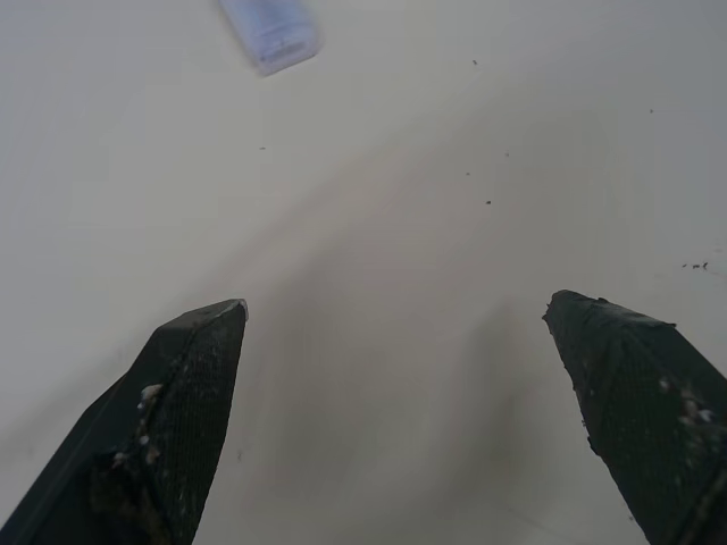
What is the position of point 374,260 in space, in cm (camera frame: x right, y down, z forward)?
(0.3, -0.4, 13.8)

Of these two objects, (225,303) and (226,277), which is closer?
(225,303)

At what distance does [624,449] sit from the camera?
0.244 feet

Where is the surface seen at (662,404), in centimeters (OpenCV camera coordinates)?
(4.4, 1.9, 6.6)

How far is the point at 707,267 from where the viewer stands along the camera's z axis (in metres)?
0.137

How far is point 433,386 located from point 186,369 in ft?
0.233

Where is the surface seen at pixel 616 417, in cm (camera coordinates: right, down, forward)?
(4.3, 2.5, 7.6)

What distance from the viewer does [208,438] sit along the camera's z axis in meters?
0.076

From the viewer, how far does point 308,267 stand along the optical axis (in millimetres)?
136

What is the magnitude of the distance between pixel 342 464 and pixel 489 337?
5.1 centimetres

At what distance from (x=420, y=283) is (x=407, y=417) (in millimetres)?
39

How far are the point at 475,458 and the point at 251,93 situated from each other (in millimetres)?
142

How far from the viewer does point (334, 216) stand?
144 mm

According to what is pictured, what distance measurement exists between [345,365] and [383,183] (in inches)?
2.46

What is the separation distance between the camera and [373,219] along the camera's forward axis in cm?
14.4

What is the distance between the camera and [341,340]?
0.125m

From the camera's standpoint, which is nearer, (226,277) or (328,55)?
(226,277)

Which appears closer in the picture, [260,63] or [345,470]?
[345,470]

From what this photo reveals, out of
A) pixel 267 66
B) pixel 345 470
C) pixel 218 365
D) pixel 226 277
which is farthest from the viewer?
pixel 267 66

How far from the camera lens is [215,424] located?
0.080 metres

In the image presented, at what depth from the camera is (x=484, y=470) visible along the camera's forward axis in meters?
0.107

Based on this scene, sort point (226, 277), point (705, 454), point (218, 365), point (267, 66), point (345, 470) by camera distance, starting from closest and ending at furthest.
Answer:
point (705, 454) < point (218, 365) < point (345, 470) < point (226, 277) < point (267, 66)
